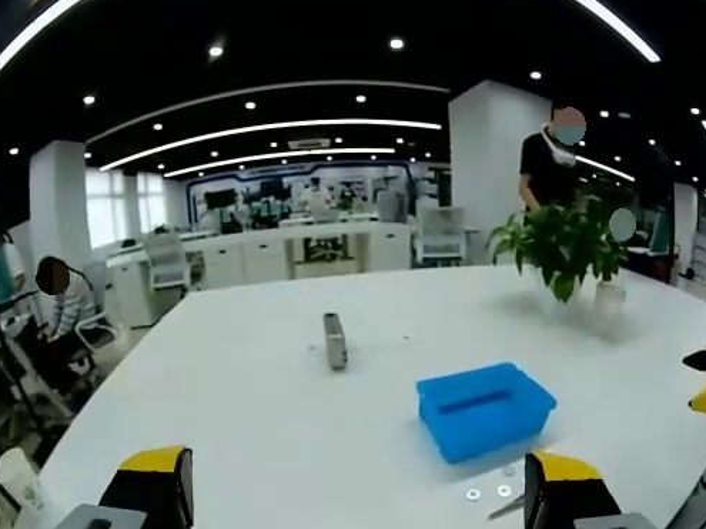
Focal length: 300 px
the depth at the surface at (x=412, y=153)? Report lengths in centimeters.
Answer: 548.9 cm
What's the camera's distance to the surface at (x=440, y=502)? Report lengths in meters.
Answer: 0.232 m
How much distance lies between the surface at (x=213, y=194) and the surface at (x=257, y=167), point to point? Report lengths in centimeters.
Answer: 96.3 cm
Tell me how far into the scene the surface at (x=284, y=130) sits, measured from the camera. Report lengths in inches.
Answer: 199.1 in
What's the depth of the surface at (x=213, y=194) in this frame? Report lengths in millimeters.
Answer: 5052 mm
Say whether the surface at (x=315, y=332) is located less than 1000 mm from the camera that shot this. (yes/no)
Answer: yes
